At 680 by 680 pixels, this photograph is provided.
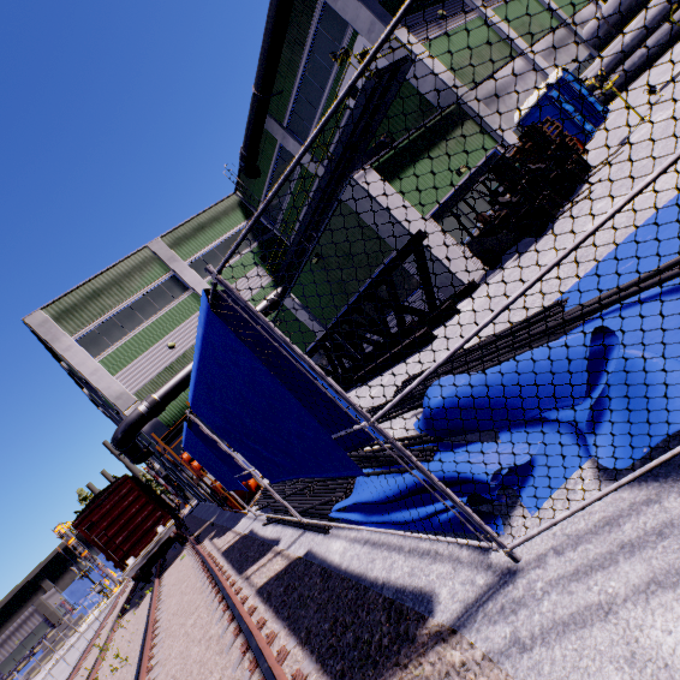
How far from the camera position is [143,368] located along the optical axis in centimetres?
2275

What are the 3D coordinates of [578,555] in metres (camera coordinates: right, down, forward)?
(1.61, 1.45, 2.63)

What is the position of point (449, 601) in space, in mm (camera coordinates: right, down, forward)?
(910, 2158, 3251)

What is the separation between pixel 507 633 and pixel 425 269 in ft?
33.8

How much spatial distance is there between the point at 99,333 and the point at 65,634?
53694 millimetres

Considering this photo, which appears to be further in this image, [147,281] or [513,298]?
[147,281]

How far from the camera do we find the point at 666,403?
2.57 meters

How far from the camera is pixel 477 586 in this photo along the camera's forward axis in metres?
3.13

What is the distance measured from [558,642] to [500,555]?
0.84 meters

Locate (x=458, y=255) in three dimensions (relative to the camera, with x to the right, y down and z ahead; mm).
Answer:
(3774, -2729, 12164)

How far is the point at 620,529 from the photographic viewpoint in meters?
2.52

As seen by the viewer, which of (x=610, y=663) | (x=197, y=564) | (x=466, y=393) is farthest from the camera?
(x=197, y=564)

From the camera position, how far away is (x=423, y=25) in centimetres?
1717

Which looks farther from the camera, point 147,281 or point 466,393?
point 147,281

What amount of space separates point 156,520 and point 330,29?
84.0ft

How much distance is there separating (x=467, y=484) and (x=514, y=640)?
1.56m

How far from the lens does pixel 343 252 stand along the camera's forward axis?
1451cm

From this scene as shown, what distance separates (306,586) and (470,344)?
5.21 meters

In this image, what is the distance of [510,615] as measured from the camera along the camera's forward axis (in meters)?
2.71

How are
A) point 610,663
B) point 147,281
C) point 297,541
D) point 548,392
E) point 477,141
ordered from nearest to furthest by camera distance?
point 610,663 < point 548,392 < point 297,541 < point 477,141 < point 147,281

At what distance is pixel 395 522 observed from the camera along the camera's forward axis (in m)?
4.65

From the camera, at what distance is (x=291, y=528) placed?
8.40 meters
